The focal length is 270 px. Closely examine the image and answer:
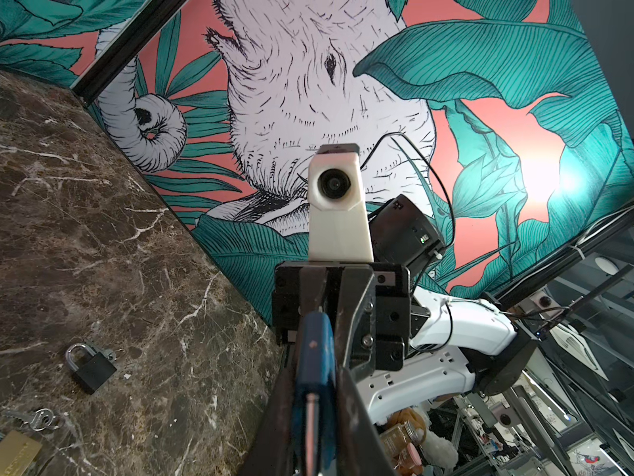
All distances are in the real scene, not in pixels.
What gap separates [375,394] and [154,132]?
27.86 inches

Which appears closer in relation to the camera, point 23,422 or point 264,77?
point 23,422

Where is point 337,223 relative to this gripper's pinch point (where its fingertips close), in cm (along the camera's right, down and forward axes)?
(1.6, -5.8, 9.8)

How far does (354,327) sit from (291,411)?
0.082 metres

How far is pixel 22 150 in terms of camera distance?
14.63 inches

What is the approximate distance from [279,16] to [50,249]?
23.38 inches

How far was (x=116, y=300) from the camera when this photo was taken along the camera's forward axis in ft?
1.196

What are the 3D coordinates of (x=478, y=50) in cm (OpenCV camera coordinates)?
(35.8, -38.8, 58.5)

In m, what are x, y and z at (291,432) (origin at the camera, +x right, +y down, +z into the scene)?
(-0.006, 0.042, 0.064)

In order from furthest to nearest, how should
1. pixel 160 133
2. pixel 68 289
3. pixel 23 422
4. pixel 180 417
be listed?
pixel 160 133 > pixel 180 417 > pixel 68 289 > pixel 23 422

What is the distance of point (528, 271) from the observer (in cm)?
71.7

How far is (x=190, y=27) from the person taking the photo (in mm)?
586

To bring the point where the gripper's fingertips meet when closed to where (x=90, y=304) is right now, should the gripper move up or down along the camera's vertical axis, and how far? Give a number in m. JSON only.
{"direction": "down", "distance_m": 0.030}

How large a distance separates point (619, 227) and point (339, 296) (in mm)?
892

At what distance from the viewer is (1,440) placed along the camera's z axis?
0.684 ft

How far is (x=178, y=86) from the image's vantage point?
2.019 ft

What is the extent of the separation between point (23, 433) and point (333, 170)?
32.9 cm

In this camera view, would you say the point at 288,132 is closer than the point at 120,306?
No

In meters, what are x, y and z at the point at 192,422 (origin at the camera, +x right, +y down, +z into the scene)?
(-0.165, 0.226, 0.356)

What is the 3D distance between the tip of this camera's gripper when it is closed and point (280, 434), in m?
0.036

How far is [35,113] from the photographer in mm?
430

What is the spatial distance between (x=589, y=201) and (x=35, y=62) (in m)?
1.258

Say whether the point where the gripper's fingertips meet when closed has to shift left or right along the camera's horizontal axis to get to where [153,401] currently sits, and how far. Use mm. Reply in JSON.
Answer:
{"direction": "left", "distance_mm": 199}

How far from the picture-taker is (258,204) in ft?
2.222

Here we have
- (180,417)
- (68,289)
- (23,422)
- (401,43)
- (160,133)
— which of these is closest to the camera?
(23,422)

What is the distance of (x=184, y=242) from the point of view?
22.46 inches
